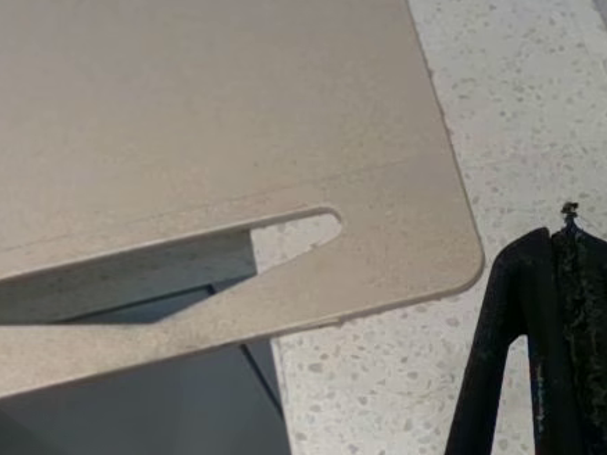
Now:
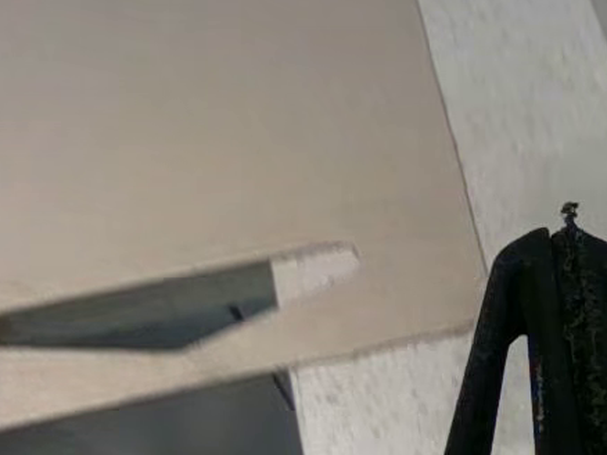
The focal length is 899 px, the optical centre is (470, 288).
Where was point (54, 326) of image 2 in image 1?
[22, 307]
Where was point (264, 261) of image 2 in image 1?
[242, 230]
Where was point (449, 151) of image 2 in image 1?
[434, 114]
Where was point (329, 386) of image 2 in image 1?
[312, 355]
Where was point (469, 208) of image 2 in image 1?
[457, 171]
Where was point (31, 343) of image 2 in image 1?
out of view
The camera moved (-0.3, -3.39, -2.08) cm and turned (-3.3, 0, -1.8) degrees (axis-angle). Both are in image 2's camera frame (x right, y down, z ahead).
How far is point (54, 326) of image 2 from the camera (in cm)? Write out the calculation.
Match in image 1: (22, 307)
Lens distortion: small
Corrected for the turn = (22, 307) rotated by (3.3, 0, 1.8) degrees = (22, 241)
Shift in y = 241 − 326 = -85 px
Pixels from centre = 241 − 288 = -47 px
Depth = (focal length × move down − pixels from centre × move ahead) ÷ shift = (899 × (-3.39) − (-47) × (-2.08)) ÷ (-85) = (-3047.61 − 97.76) ÷ (-85) = -3145.37 ÷ (-85) = 37.0 cm
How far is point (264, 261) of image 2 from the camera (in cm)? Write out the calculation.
Match in image 1: (242, 230)
Lens distortion: small
Corrected for the turn = (242, 230) rotated by (3.3, 0, 1.8) degrees = (243, 171)
Shift in y = 171 − 261 = -90 px
Pixels from centre = 171 − 288 = -117 px
Depth = (focal length × move down − pixels from centre × move ahead) ÷ shift = (899 × (-3.39) − (-117) × (-2.08)) ÷ (-90) = (-3047.61 − 243.36) ÷ (-90) = -3290.97 ÷ (-90) = 36.6 cm
